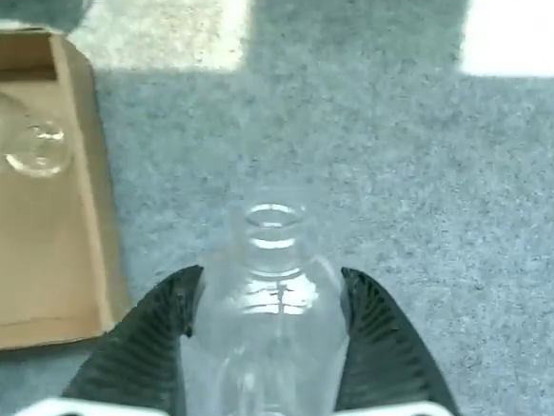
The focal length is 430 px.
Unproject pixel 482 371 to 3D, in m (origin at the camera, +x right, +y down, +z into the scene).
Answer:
(0.129, 0.103, 0.271)

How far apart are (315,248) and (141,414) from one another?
7.61 inches

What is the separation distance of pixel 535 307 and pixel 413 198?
0.347 ft

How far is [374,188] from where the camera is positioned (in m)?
0.262

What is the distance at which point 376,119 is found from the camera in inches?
10.26

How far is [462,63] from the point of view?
26.3 cm

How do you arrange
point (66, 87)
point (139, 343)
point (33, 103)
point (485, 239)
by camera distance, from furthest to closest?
1. point (485, 239)
2. point (33, 103)
3. point (66, 87)
4. point (139, 343)

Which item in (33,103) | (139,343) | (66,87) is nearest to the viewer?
(139,343)

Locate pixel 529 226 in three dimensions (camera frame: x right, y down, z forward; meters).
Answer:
(0.160, 0.011, 0.269)

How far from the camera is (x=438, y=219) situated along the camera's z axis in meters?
0.265

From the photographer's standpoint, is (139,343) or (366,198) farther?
(366,198)

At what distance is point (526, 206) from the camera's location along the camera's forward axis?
0.269m

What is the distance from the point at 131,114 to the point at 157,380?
0.198m

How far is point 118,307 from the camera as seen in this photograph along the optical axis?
229mm

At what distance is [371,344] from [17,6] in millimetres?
269

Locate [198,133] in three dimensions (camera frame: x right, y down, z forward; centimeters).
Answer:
(-4.6, -4.4, 25.4)

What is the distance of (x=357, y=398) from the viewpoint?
0.081 m

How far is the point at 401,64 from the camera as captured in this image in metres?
0.260

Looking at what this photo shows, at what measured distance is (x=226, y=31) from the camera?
0.830 feet

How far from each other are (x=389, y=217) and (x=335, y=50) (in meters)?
0.107

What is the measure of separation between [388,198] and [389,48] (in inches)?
3.61

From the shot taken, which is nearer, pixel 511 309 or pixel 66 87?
pixel 66 87

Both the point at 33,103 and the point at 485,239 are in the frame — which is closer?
the point at 33,103
